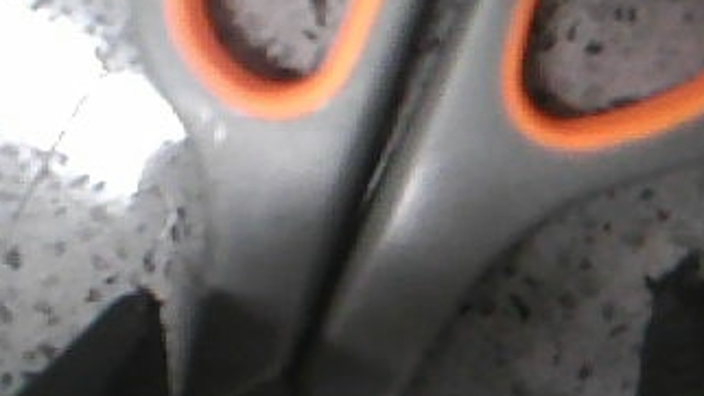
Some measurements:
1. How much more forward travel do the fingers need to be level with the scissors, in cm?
1.0 cm
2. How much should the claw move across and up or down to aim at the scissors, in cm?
0.8 cm left; 0.9 cm up
